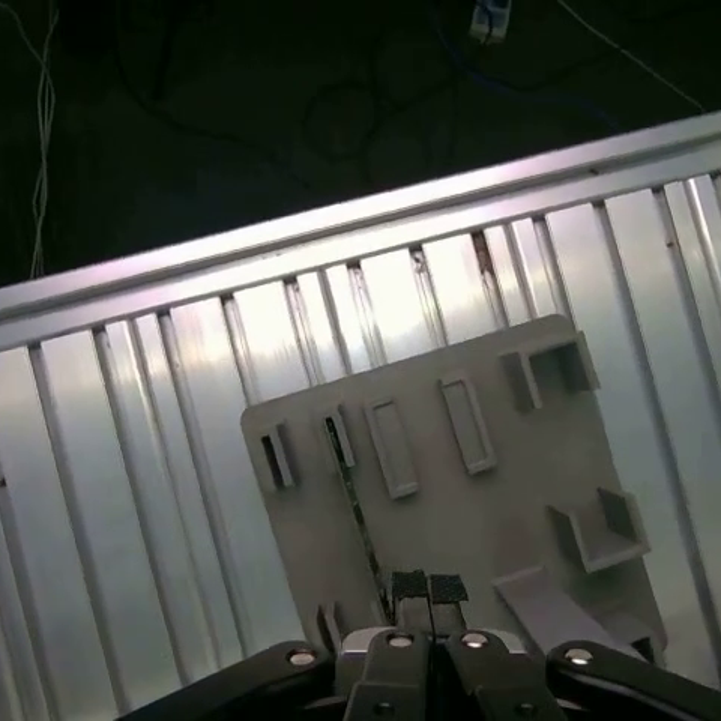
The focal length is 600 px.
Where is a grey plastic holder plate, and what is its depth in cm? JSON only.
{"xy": [476, 458], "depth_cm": 34.7}
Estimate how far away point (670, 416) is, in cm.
37.0
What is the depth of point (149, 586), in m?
0.354
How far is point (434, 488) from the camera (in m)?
0.354
